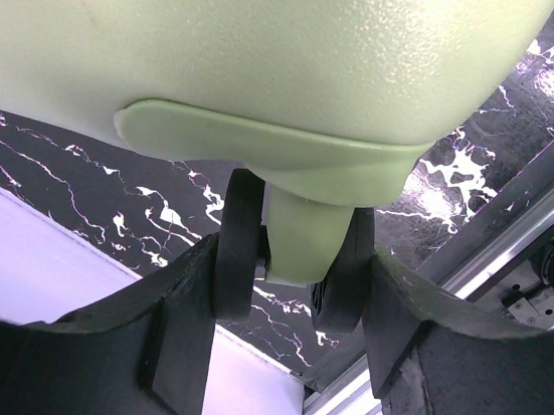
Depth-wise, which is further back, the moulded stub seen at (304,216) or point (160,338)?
The moulded stub seen at (304,216)

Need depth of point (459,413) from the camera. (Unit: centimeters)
Around 6.4cm

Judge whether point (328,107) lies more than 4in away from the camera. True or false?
False

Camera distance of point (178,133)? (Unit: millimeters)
Around 80mm

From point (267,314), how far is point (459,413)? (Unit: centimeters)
Around 31.7cm

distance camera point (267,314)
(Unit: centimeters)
Around 37.1cm

